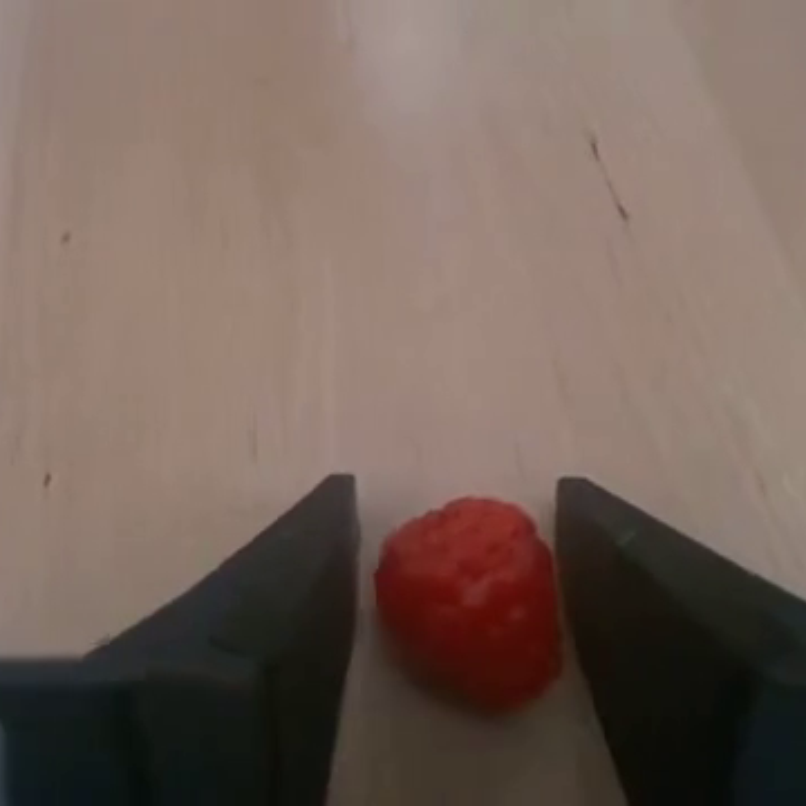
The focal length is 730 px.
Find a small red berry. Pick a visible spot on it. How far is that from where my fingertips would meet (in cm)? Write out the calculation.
Where the fingertips would meet: pixel (464, 521), depth ≈ 10.9 cm
Small red berry: pixel (464, 603), depth ≈ 9.0 cm
Forward = object depth − fingertip depth = 9.0 − 10.9 = -1.9 cm
Right of the fingertips ≈ -0.2 cm
Down from the fingertips ≈ 0.7 cm
Distance = √(forward² + right² + down²) = √((-1.9)² + (-0.2)² + 0.7²) = 2.0 cm
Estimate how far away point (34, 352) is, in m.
0.12
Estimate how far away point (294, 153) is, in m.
0.14
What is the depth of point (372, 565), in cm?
10.6
